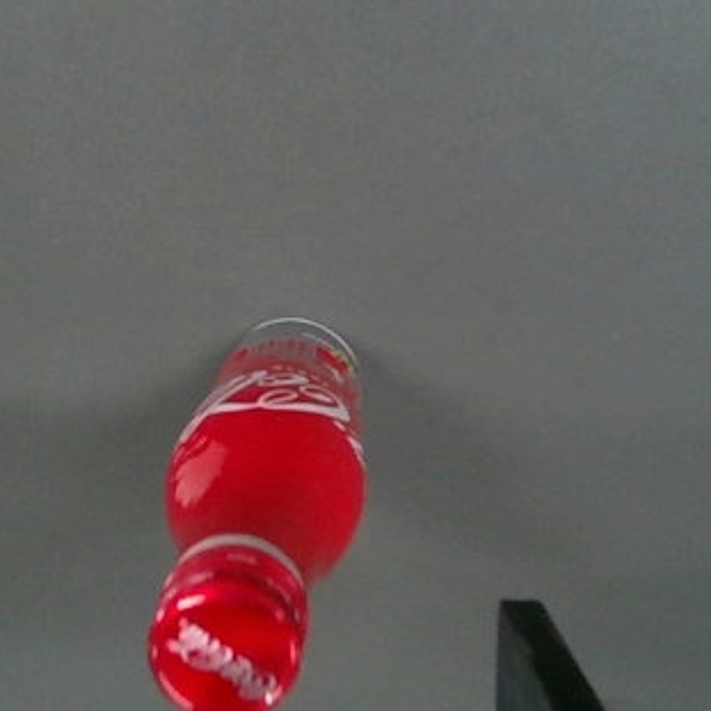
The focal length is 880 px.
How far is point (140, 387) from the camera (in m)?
0.34
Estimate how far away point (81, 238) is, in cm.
32.6
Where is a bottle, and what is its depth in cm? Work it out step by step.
Location: (266, 474)
Endpoints: (167, 510), (356, 530)
Apparent size = √((356 − 167)² + (530 − 510)²) = 190 px
Real size ≈ 4.6 cm
Distance from the camera = focal length × real size / apparent size = 880 × 4.6 / 190 = 21.3 cm
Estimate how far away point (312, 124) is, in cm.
31.6
